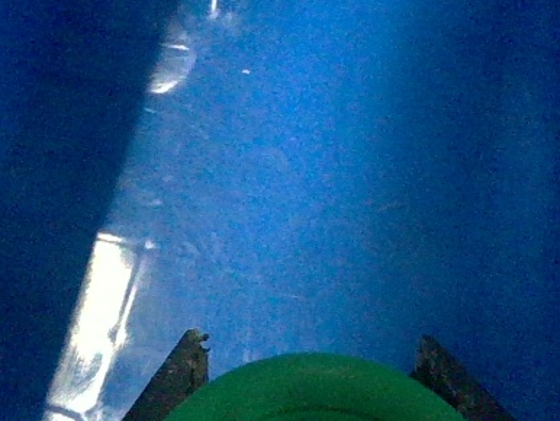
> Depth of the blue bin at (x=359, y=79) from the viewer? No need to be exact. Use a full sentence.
In this image, the depth of the blue bin at (x=359, y=79) is roughly 26 centimeters.
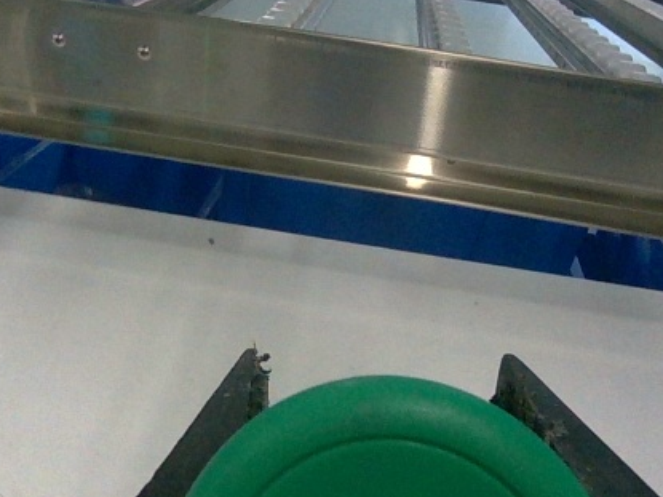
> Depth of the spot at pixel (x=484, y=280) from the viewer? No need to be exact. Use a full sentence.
In this image, the depth of the spot at pixel (x=484, y=280) is roughly 50 centimeters.
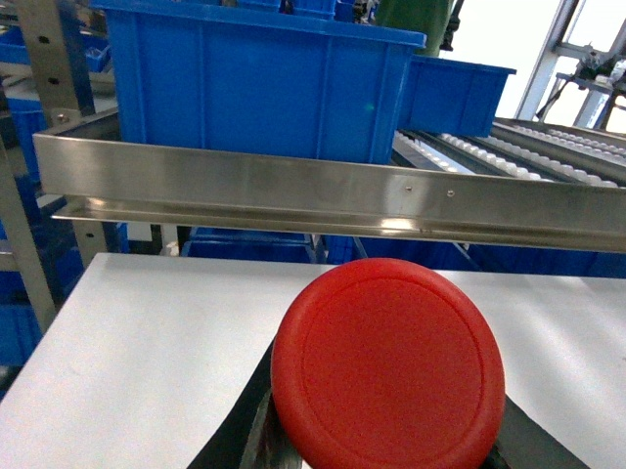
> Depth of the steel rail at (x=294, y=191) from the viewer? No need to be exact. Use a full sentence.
In this image, the depth of the steel rail at (x=294, y=191) is roughly 49 centimeters.
